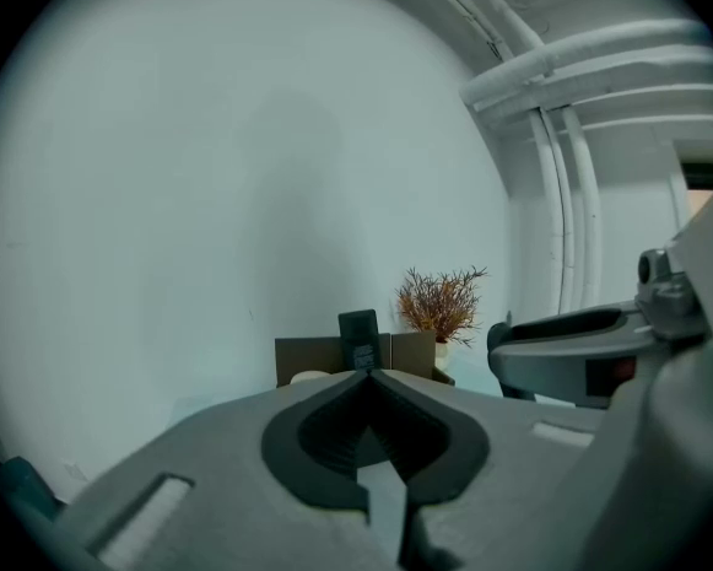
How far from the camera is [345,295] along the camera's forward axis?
17.27 inches

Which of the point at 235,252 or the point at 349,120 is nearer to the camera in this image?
the point at 235,252

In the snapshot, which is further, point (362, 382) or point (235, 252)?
point (235, 252)

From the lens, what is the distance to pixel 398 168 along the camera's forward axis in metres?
0.486

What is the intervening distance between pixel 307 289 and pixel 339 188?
249 millimetres

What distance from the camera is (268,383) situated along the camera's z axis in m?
0.361

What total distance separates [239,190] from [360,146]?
321 mm

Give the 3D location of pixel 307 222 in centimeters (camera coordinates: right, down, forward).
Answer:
(-10.8, -13.6, 38.7)

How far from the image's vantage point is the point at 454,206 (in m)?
0.617

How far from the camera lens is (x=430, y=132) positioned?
0.542 meters

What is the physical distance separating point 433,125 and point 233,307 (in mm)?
883

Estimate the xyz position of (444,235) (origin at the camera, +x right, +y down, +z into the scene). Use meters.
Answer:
(0.308, -0.177, 0.594)

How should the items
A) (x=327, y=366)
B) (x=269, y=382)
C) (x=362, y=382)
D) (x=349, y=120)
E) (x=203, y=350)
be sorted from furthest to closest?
(x=349, y=120) > (x=269, y=382) > (x=203, y=350) > (x=327, y=366) > (x=362, y=382)

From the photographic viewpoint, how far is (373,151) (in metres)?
0.446

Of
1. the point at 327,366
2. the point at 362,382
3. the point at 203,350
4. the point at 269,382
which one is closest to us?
the point at 362,382

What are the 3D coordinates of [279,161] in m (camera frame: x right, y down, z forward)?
(-0.171, -0.268, 0.346)

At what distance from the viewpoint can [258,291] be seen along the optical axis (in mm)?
351

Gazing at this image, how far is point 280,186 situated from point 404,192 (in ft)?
1.124

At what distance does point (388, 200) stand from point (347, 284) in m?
0.257

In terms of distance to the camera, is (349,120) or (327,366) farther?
(349,120)

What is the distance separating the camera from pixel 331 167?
1.314 ft

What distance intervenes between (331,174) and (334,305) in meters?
0.309

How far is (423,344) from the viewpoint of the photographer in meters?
0.275
